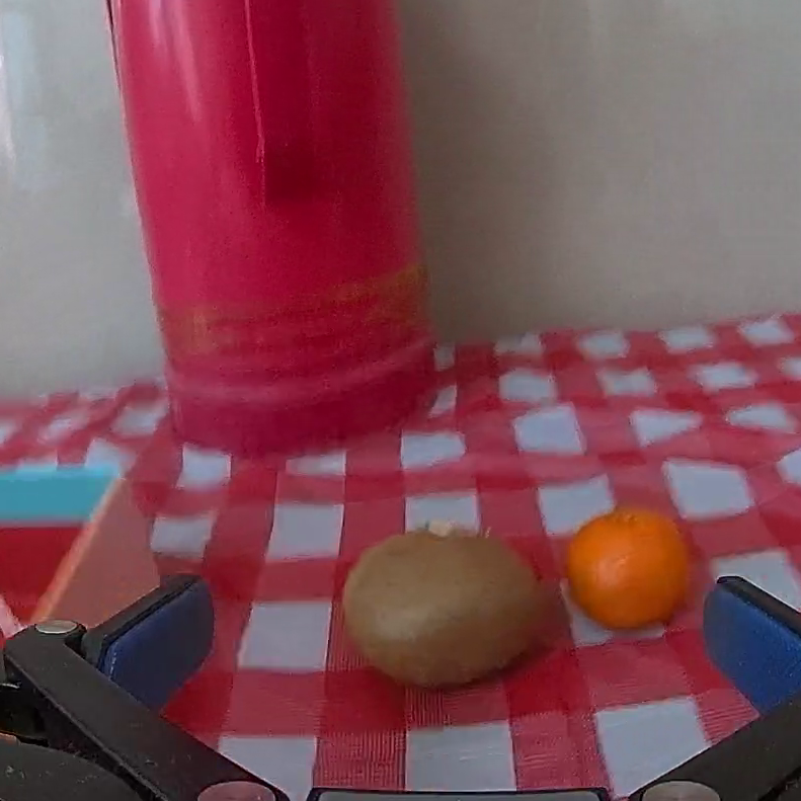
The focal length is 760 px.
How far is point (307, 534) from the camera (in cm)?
30.1
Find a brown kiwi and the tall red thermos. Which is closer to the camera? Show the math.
Brown kiwi: at (446, 608), depth ≈ 20.8 cm
Tall red thermos: at (273, 106), depth ≈ 27.2 cm
Depths: 20.8 < 27.2
Closer: brown kiwi
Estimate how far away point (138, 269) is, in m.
0.471
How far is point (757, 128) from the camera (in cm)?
45.8
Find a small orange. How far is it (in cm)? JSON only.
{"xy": [628, 567], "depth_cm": 22.4}
